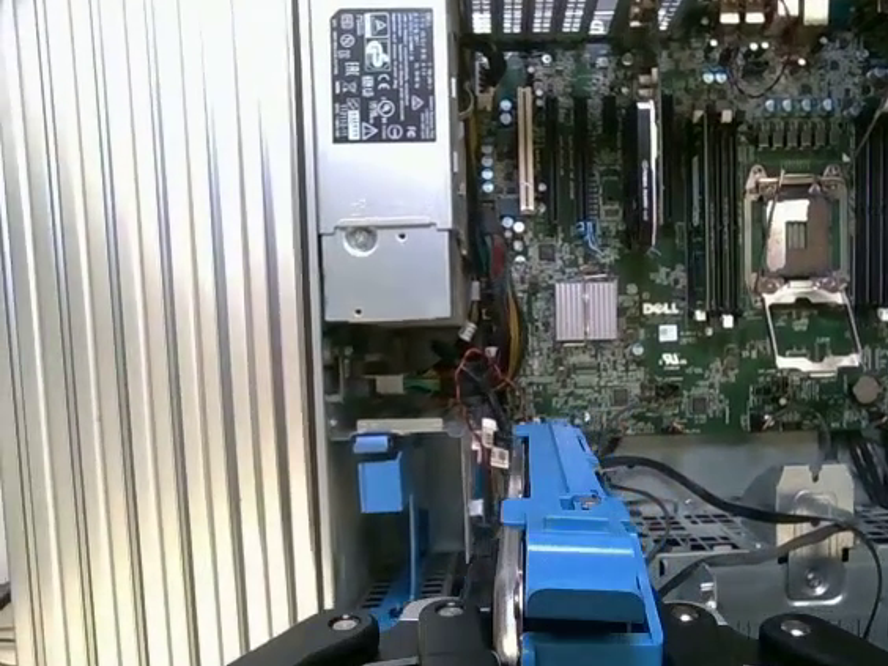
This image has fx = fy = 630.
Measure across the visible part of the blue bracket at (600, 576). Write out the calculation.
Physical size ≈ 2.2 cm
Edges: (524, 584), (648, 572)
Size in pixels = √((648 - 524)² + (584 - 572)²) = 125 px
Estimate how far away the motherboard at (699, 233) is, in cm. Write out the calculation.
Physical size ≈ 28.9 cm
Edges: (692, 37), (707, 432)
Size in pixels = √((707 - 692)² + (432 - 37)²) = 395 px
Depth = focal length × physical size / size in pixels = 630 × 28.9 / 395 = 46.1 cm
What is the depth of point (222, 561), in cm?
48.8
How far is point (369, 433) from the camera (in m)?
0.323
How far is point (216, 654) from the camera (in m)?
0.490
